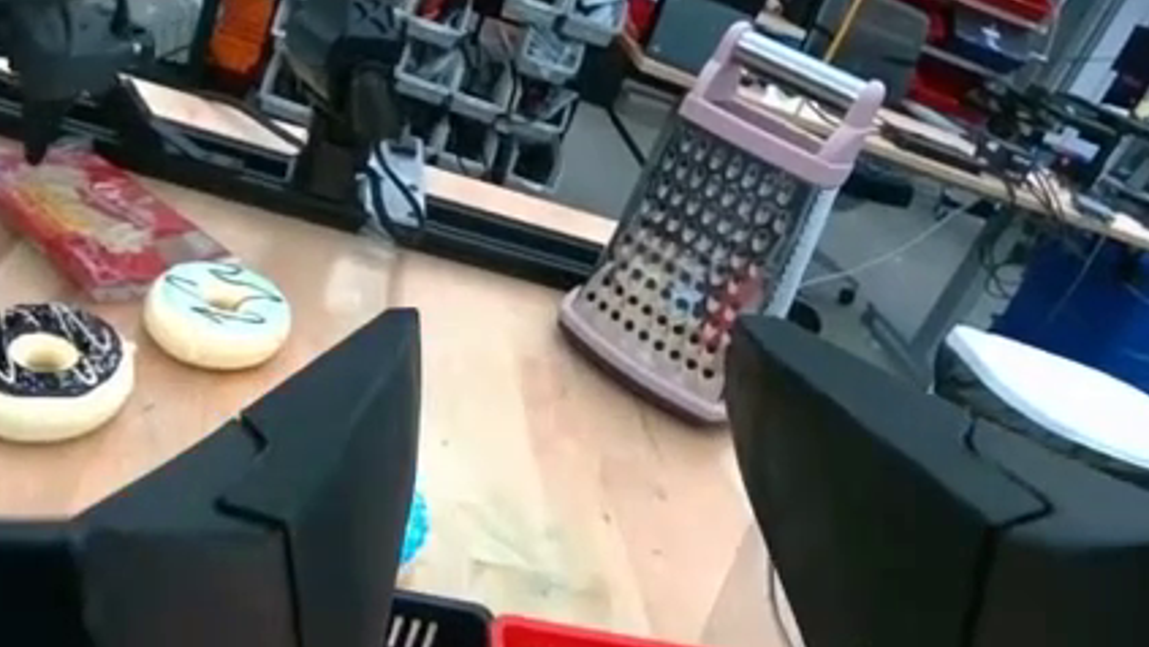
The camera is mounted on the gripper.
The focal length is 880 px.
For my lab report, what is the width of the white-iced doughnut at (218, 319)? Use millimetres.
80 mm
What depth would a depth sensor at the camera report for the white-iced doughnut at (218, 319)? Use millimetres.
493 mm
